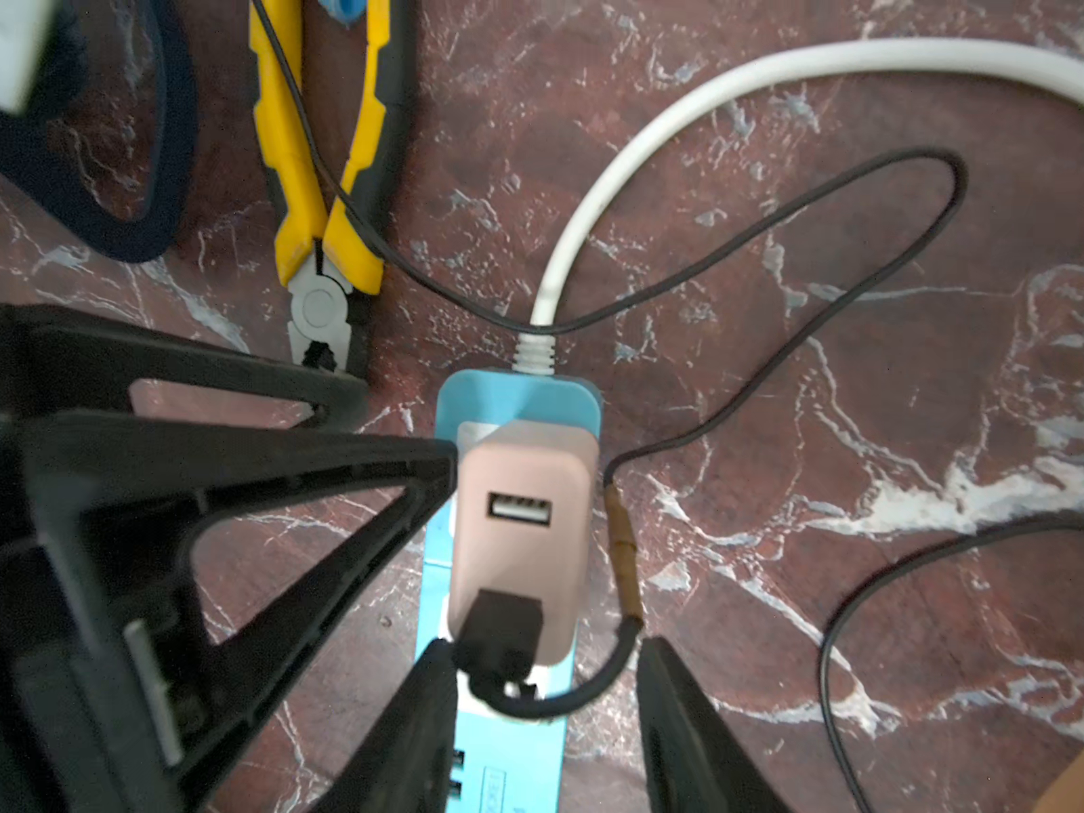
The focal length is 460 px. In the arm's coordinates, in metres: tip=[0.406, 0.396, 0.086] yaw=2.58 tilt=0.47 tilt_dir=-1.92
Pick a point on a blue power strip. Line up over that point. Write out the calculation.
Blue power strip: pixel (509, 774)
Spot straight below the gripper: (552, 651)
Offset right in the picture ≈ -0.017 m
Offset up in the picture ≈ -0.056 m
Picture right, in the arm's axes = (cos(yaw), sin(yaw)) = (cos(2.58), sin(2.58)) = (-0.846, 0.533)
Picture up, in the arm's axes = (-sin(yaw), cos(yaw)) = (-0.533, -0.846)
Move = offset right · picture right + offset up · picture up = -0.017 · (-0.846, 0.533) + (-0.056) · (-0.533, -0.846) = (0.044, 0.038) m
New position = tip + move = (0.406, 0.396) + (0.044, 0.038) = (0.450, 0.434) m
Length of the move = √(0.044² + 0.038²) = 0.058 m
Lined up before moving (within 0.02 m)? 0.058 ≥ 0.02, so no
